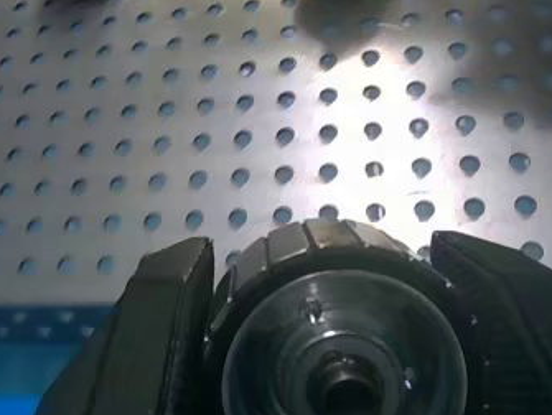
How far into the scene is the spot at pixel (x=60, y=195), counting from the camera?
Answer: 23.8 centimeters
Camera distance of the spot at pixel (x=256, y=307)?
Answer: 8.4 centimeters
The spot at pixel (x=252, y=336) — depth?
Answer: 8.4 centimeters
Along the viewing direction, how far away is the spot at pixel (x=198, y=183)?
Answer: 22.9 centimeters
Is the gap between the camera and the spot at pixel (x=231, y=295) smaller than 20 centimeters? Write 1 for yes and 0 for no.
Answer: 1
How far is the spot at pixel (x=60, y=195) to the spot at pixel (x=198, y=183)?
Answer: 5.3 centimeters
